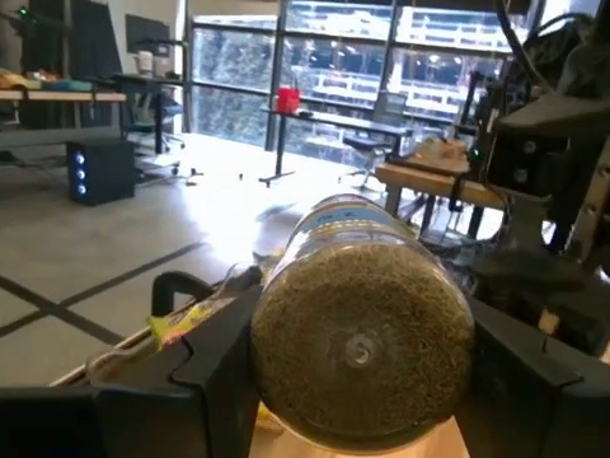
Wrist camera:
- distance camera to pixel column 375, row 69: 476.6 centimetres
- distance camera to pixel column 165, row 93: 492.4 centimetres
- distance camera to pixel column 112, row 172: 353.9 centimetres
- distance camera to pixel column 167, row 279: 60.2 centimetres
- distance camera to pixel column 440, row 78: 452.5 centimetres
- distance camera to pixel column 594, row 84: 18.1 centimetres
